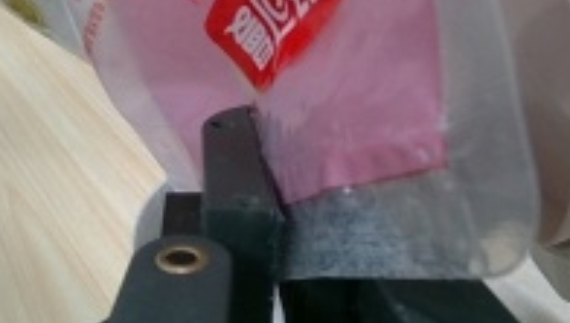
Please tell me the depth of the spot at pixel (309,158) as seen from the camera. Answer in millimeters. Just the number. 82
Please tell me the depth of the spot at pixel (443,254) as seen from the camera. Answer in millimeters. Just the number. 74
Please tell me the depth of the spot at pixel (21,225) as seen from the camera. Answer in millimeters. Just the number. 326
